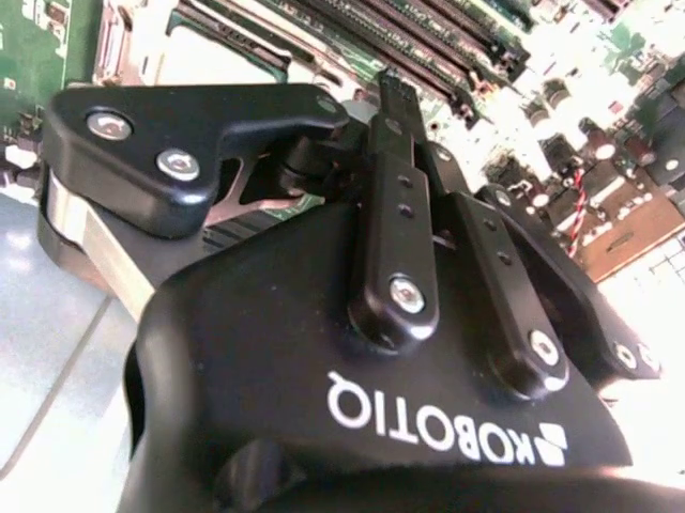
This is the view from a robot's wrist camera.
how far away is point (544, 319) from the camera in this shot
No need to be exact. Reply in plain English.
The depth is 75 millimeters.
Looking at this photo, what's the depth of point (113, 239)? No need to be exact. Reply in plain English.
About 69 millimeters from the camera.
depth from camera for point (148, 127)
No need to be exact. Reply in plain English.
Roughly 75 millimeters from the viewpoint.
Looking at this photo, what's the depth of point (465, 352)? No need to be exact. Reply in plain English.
About 68 millimeters.
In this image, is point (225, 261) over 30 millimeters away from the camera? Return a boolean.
true
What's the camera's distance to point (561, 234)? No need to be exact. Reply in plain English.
179 millimeters from the camera.
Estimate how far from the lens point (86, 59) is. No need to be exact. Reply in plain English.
Maybe 156 millimeters.
